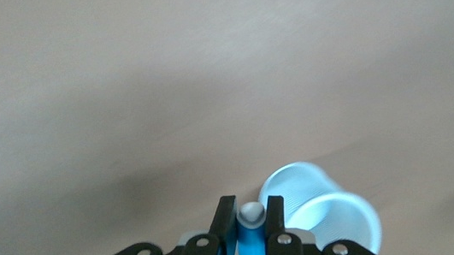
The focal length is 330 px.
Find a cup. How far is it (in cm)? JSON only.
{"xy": [331, 224], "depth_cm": 35.7}
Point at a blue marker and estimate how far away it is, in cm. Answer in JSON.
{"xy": [250, 216], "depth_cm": 15.3}
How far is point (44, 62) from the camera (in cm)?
31.0
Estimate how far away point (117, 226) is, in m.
0.34
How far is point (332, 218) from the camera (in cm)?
36.1
